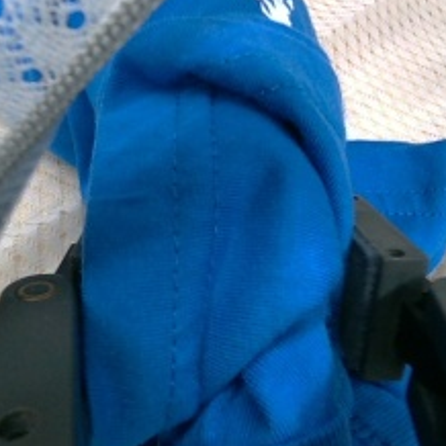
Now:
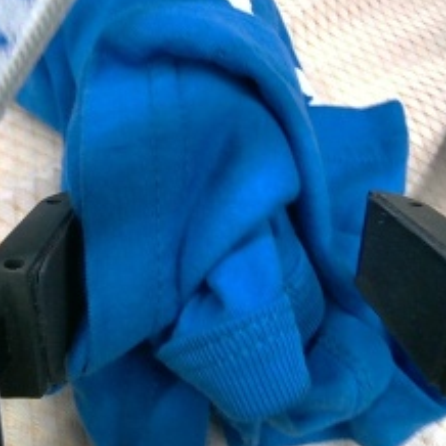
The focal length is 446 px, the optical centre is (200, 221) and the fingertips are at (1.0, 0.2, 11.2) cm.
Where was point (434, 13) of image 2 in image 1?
out of view
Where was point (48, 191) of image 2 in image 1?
[73, 227]
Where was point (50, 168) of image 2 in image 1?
[76, 200]
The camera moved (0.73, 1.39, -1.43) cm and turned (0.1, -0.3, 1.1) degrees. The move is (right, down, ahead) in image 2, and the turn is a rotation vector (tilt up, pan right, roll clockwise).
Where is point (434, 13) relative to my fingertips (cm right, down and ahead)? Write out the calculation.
In image 1: out of view, so can't triangulate
Estimated depth ≈ 20.1 cm
Right of the camera ≈ 10.7 cm
Down from the camera ≈ -9.5 cm
From the fingertips = (right, down, depth) - fingertips = (10.7, -9.5, 20.1) - (1.0, 0.2, 11.2) = (9.7, -9.7, 8.9) cm
Between the fingers? no
